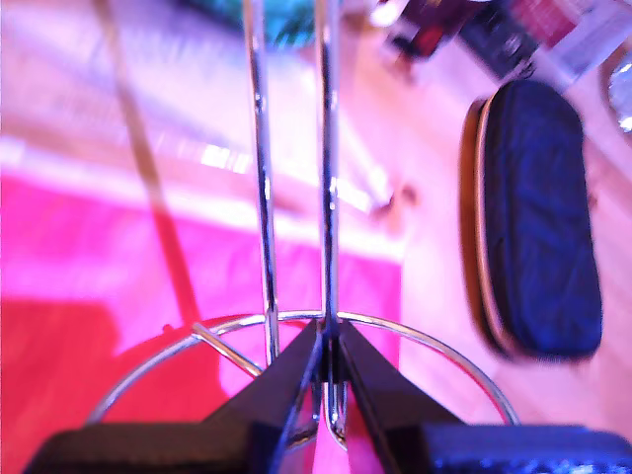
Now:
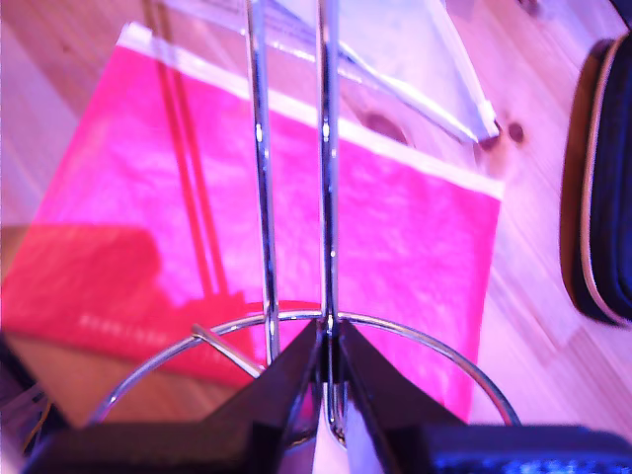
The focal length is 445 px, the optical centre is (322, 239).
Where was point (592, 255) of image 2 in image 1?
[492, 302]
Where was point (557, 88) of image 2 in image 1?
[442, 147]
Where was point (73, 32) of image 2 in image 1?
out of view
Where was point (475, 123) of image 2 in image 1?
[369, 191]
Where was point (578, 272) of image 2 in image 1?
[485, 318]
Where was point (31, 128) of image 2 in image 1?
out of view
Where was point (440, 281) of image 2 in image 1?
hidden
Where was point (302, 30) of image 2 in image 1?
[188, 123]
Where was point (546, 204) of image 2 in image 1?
[447, 257]
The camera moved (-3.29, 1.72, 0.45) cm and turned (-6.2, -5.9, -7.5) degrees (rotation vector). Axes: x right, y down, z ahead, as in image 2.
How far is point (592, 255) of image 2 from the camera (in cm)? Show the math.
Same point in image 1: (492, 302)
Lens distortion: small
With the camera's turn undone = (492, 302) rotated by (6.2, 5.9, 7.5) degrees = (537, 281)
Disparity in x = 537 − 592 = -55 px
Pixels from centre = 537 − 322 = 215 px
Depth = (focal length × move right − pixels from centre × move ahead) ÷ disparity = (445 × (-3.29) − 215 × 0.45) ÷ (-55) = (-1464.05 − 96.75) ÷ (-55) = -1560.8 ÷ (-55) = 28.4 cm
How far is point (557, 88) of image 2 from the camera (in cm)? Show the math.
Same point in image 1: (442, 147)
Lens distortion: small
With the camera's turn undone = (442, 147) rotated by (6.2, 5.9, 7.5) degrees = (512, 112)
Disparity in x = 512 − 557 = -45 px
Pixels from centre = 512 − 322 = 190 px
Depth = (focal length × move right − pixels from centre × move ahead) ÷ disparity = (445 × (-3.29) − 190 × 0.45) ÷ (-45) = (-1464.05 − 85.5) ÷ (-45) = -1549.55 ÷ (-45) = 34.4 cm
